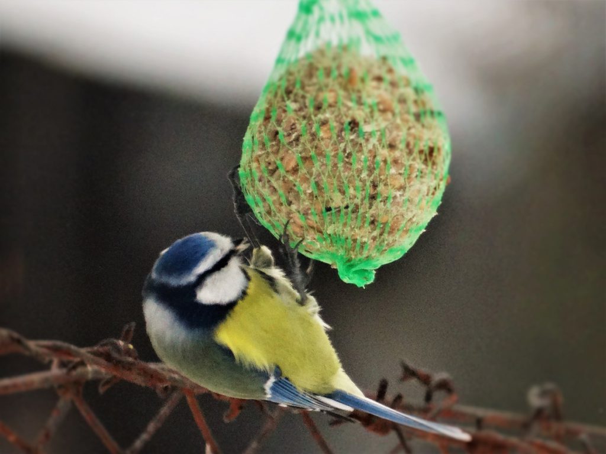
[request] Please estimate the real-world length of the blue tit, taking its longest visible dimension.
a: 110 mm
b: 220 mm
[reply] a
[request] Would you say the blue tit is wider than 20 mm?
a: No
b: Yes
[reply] b
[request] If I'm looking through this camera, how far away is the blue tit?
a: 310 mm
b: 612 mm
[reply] a
